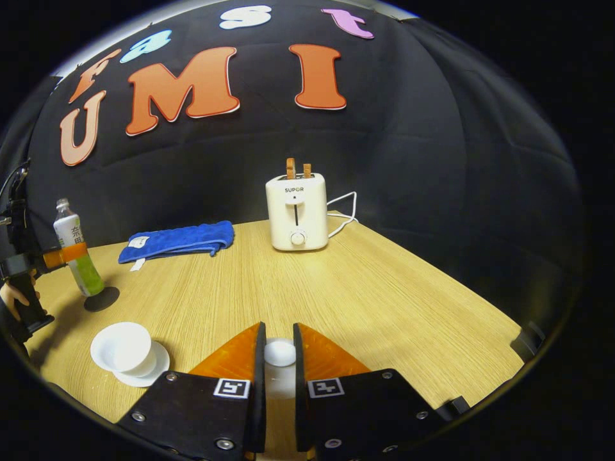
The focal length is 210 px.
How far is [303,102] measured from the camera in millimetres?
539

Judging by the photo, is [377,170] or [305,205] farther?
[377,170]

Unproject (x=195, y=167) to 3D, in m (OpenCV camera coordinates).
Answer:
(-0.336, -0.227, 0.539)

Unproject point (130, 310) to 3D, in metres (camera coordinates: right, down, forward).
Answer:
(-0.302, 0.160, 0.231)

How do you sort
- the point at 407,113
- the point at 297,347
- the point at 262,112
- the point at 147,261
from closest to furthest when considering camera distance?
the point at 297,347
the point at 147,261
the point at 262,112
the point at 407,113

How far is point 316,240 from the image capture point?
0.459 m

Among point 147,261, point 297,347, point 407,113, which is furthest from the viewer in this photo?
point 407,113

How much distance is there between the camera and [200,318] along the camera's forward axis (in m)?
0.243

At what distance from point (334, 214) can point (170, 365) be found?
655 millimetres

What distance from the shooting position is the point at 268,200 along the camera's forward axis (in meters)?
0.446

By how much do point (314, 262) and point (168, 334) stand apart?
0.303 meters

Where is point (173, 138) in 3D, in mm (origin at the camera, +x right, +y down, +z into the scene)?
(-391, -329, 470)

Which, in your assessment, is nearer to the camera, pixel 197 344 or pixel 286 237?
pixel 197 344

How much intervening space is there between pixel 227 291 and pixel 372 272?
25.9 cm

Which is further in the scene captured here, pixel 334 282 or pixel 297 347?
pixel 334 282

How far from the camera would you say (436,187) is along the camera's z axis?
2.105 feet

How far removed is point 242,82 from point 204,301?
0.670 meters

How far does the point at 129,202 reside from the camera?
502mm

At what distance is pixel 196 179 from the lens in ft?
1.831

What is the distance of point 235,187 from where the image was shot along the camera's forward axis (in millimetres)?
612

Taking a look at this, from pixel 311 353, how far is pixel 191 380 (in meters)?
0.070

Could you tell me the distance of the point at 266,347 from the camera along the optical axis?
0.112 meters

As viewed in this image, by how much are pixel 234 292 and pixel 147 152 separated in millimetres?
569
